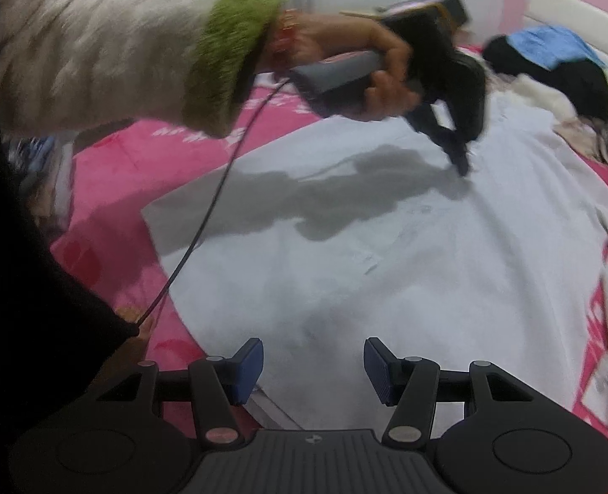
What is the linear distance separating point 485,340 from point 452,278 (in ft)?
0.206

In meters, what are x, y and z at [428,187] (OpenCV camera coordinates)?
(0.139, -0.068, 0.330)

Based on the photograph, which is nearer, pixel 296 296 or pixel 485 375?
pixel 485 375

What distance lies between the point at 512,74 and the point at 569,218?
1.293 feet

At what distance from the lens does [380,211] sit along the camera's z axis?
311mm

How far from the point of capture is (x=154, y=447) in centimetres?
4.8

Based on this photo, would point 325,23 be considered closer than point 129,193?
Yes

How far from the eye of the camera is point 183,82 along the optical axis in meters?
0.198

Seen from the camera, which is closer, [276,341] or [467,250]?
[276,341]

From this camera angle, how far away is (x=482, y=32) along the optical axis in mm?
1076

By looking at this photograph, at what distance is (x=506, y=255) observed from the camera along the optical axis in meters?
0.256

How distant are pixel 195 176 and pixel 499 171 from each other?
0.403 metres

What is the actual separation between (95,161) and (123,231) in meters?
0.242

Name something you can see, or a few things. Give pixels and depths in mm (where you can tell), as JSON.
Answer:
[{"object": "bed", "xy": [119, 158], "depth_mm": 448}, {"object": "cable", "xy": [209, 213]}]

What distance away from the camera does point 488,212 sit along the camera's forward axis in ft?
0.977

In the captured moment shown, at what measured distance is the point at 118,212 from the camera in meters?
0.357

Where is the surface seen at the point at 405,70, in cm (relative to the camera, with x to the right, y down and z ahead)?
(7.7, -13.9, 20.8)

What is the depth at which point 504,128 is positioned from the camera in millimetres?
436
